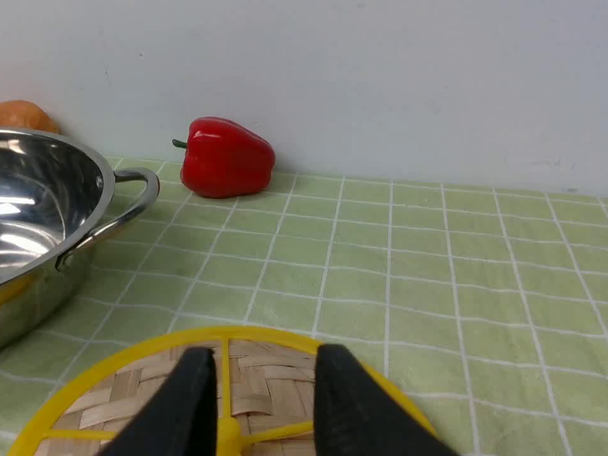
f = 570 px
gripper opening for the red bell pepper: 8cm.
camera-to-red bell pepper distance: 51cm.
